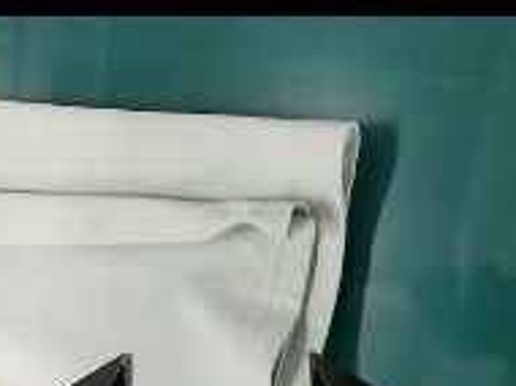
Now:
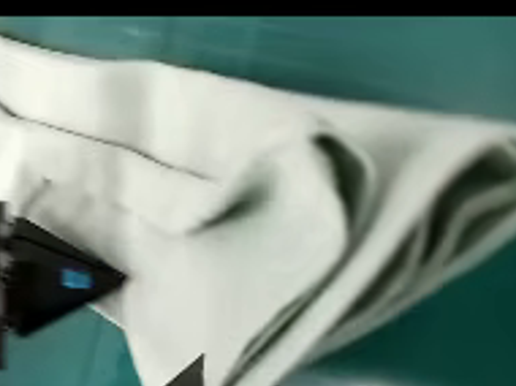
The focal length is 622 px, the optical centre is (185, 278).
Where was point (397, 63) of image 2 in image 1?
[90, 89]
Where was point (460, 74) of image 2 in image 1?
[139, 96]
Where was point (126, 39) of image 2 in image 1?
out of view
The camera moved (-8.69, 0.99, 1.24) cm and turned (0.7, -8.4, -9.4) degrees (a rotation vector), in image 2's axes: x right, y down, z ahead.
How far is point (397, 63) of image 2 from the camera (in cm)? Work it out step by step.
In image 1: (90, 89)
Lens distortion: small
Corrected for the turn = (90, 89) rotated by (-0.7, 8.4, 9.4) degrees = (213, 93)
Disparity in x = 213 - 397 = -184 px
Pixels from centre = 213 - 185 = 28 px
Depth = (focal length · move right - pixels from centre · move ahead) / disparity = (622 · (-8.69) - 28 · 1.24) / (-184) = (-5405.18 - 34.72) / (-184) = -5439.9 / (-184) = 29.6 cm
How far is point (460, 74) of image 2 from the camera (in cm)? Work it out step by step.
In image 1: (139, 96)
Lens distortion: small
Corrected for the turn = (139, 96) rotated by (-0.7, 8.4, 9.4) degrees = (260, 106)
Disparity in x = 260 - 460 = -200 px
Pixels from centre = 260 - 185 = 75 px
Depth = (focal length · move right - pixels from centre · move ahead) / disparity = (622 · (-8.69) - 75 · 1.24) / (-200) = (-5405.18 - 93) / (-200) = -5498.18 / (-200) = 27.5 cm
